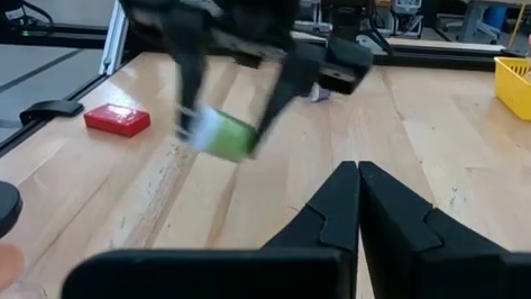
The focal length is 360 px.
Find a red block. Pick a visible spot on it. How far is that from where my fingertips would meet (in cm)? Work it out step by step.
Where the fingertips would meet: at (355, 175), depth: about 10.9 cm
Red block: at (120, 120), depth: about 39.8 cm
Forward = object depth - fingertip depth = 39.8 - 10.9 = 28.9 cm
Right of the fingertips: about -23.1 cm
Down from the fingertips: about -1.0 cm
Total distance = sqrt(forward^2 + right^2 + down^2) = sqrt(28.9^2 + (-23.1)^2 + (-1.0)^2) = 37.0 cm
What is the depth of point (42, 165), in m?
0.343
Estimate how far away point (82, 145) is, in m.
0.377
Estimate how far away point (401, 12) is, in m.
2.205
